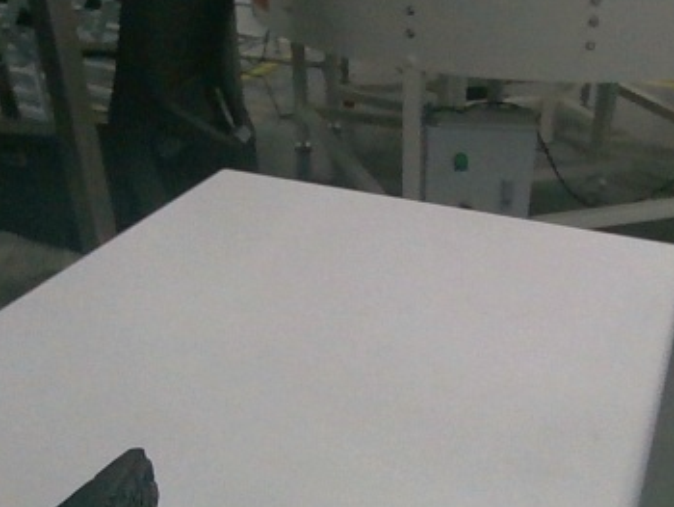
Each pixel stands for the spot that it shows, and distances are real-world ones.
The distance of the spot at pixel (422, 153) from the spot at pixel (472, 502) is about 144.7 cm.
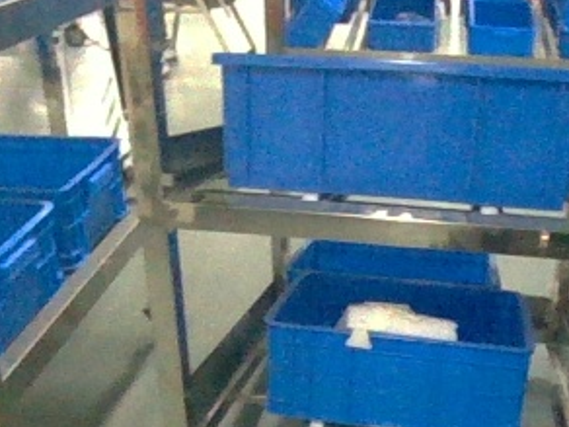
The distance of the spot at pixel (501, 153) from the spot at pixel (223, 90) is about 37.0 cm.
